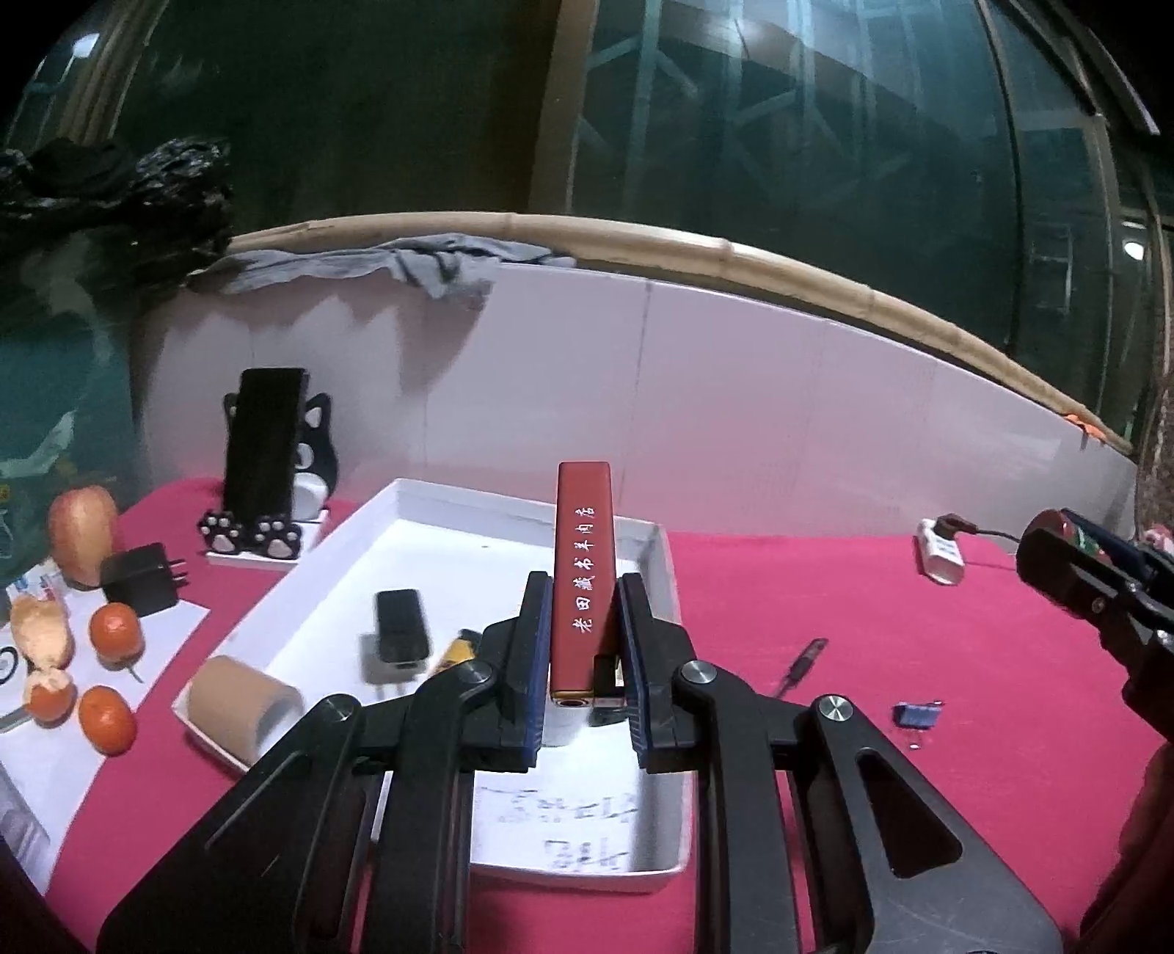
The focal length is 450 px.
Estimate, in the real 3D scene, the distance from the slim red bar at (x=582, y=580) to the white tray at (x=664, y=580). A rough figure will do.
0.23 metres.
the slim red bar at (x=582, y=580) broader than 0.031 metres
No.
